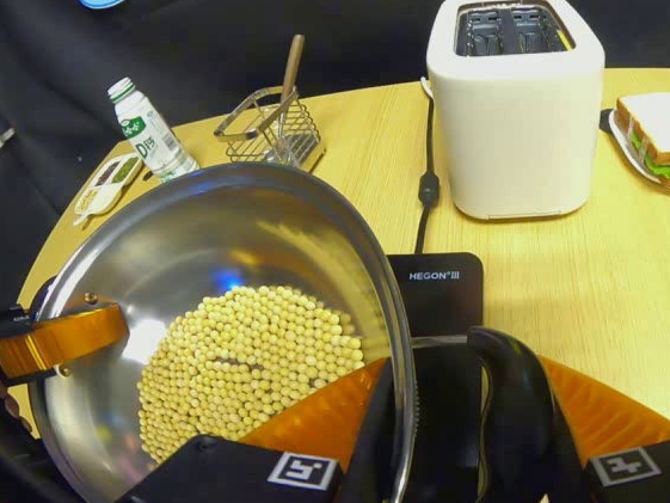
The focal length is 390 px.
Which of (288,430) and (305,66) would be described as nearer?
(288,430)

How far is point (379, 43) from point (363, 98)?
0.160m

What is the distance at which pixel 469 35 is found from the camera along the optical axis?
0.824 feet

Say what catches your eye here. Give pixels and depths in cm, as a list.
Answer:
- plate (632, 154): 26.0 cm
- pot (217, 257): 24.9 cm
- white toaster (516, 102): 19.4 cm

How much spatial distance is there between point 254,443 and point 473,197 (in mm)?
258

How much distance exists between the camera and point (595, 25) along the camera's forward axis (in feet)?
1.416

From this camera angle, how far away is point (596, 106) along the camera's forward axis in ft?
0.607

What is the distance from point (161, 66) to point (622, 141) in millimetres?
825

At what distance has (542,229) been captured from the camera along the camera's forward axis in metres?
0.276

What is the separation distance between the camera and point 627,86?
1.073 ft

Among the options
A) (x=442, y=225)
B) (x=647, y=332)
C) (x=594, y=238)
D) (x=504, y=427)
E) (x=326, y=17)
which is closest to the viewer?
(x=504, y=427)

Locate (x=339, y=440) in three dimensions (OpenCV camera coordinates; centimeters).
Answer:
(-0.3, 5.7, 9.2)

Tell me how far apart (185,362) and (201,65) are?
672 mm

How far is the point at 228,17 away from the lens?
1.851 ft

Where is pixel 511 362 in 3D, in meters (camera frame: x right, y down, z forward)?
(0.056, 0.045, 0.116)

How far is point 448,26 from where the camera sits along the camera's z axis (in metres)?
0.240

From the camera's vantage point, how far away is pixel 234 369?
0.215 meters

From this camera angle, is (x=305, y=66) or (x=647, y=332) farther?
(x=305, y=66)
